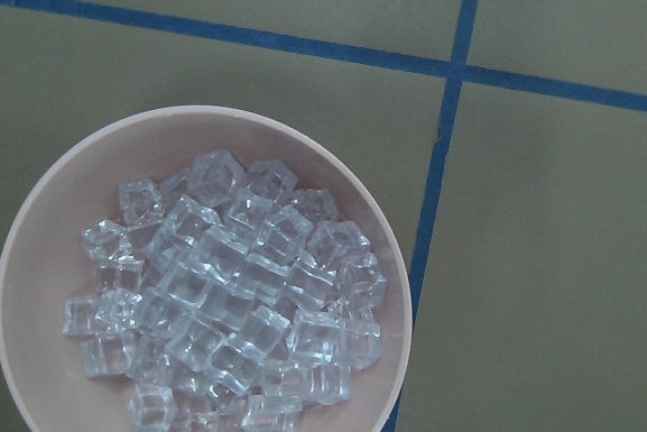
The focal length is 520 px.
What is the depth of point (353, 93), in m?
0.330
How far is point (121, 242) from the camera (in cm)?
29.7
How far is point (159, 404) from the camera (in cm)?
29.9
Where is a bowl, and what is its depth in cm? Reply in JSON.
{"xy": [76, 415], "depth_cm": 27.7}
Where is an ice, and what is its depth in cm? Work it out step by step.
Pixel: (151, 406)
Endpoints: (128, 411), (176, 411)
Size in the image = 176 - 128 = 48 px
Real size ≈ 2.8 cm
Depth = focal length * real size / size in the image = 520 * 2.8 / 48 = 30.3 cm
